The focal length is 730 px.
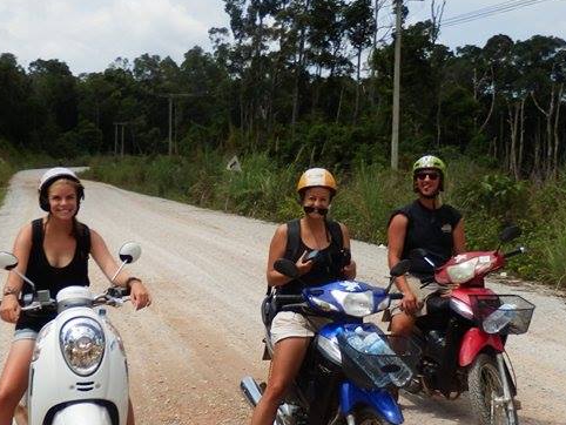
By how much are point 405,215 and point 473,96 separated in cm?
4708

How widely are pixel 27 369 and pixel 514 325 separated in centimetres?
273

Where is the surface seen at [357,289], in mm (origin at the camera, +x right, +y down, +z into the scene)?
(364, 377, 3604)

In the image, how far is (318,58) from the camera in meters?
43.8

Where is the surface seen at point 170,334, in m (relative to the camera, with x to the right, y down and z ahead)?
(-1.06, 1.14, 6.84)

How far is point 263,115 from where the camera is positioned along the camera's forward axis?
4637cm

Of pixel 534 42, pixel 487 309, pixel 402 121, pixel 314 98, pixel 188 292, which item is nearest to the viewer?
pixel 487 309

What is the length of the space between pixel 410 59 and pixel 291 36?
10848 mm

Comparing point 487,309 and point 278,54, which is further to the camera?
point 278,54

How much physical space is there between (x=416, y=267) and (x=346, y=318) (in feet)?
4.79

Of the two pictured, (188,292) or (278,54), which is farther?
(278,54)

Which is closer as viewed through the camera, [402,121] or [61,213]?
[61,213]

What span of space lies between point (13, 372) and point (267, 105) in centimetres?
4331

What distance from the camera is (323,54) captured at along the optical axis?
4359 cm

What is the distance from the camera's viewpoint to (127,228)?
1586 cm

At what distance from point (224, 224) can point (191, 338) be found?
11.1 metres

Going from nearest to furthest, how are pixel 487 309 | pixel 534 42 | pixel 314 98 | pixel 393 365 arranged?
pixel 393 365
pixel 487 309
pixel 314 98
pixel 534 42

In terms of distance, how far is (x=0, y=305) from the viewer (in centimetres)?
356

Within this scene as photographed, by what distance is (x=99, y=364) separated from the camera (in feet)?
10.7

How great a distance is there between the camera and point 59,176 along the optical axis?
378 centimetres

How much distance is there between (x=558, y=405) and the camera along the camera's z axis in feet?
16.8

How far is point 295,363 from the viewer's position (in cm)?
375

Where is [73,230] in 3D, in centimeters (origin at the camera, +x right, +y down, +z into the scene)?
(-114, 10, 394)
